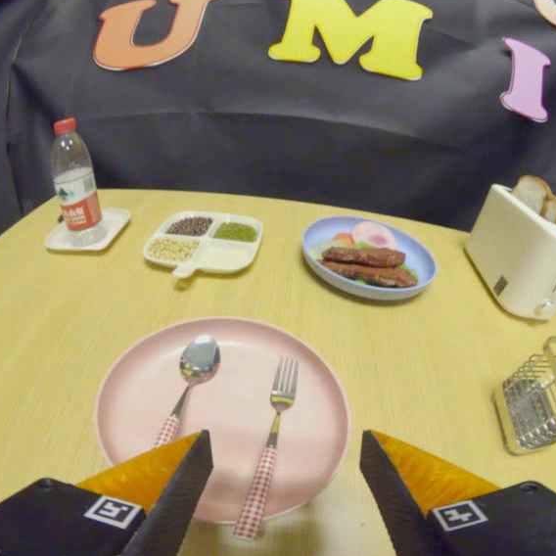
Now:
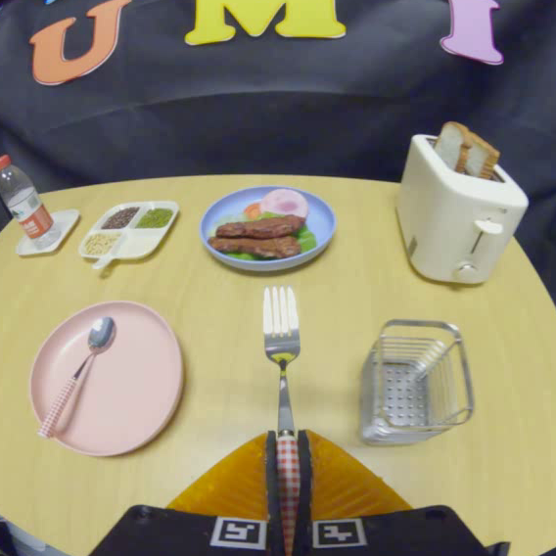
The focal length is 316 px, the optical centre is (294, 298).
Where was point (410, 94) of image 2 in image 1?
[468, 145]
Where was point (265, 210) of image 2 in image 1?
[359, 241]
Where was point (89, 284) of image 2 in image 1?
[164, 294]
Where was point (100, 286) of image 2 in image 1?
[179, 298]
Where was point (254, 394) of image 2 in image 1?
[412, 423]
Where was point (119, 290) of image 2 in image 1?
[210, 305]
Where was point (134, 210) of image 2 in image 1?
[206, 221]
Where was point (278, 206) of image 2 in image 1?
[369, 238]
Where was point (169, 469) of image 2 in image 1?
[334, 522]
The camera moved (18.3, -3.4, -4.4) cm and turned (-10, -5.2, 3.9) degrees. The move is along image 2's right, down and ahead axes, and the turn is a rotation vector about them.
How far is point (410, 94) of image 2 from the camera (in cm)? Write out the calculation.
Match in image 1: (468, 145)
Lens distortion: too large to triangulate
Depth ≈ 52.0 cm
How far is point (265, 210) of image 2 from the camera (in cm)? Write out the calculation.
Match in image 1: (359, 241)
Lens distortion: too large to triangulate
Depth ≈ 50.0 cm
